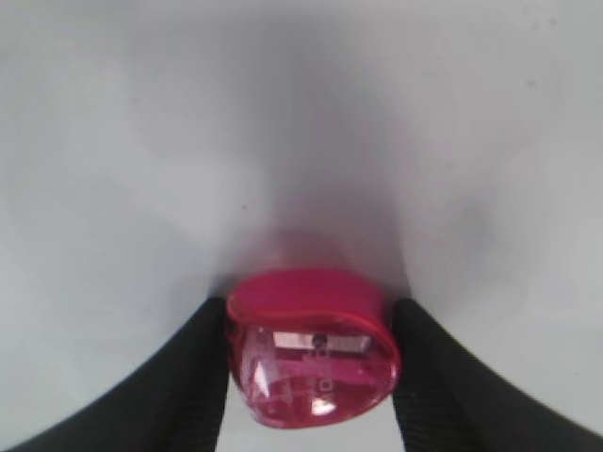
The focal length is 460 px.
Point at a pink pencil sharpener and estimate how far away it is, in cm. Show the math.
Pixel: (315, 358)
Endpoints: (231, 365), (386, 326)
Size in the image = sqrt((386 - 231)^2 + (365 - 326)^2) = 160 px
Actual size: about 3.6 cm
Depth = focal length * actual size / size in the image = 460 * 3.6 / 160 = 10.3 cm
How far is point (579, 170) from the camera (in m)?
0.104
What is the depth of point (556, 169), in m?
0.104
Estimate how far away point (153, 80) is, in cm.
9.2
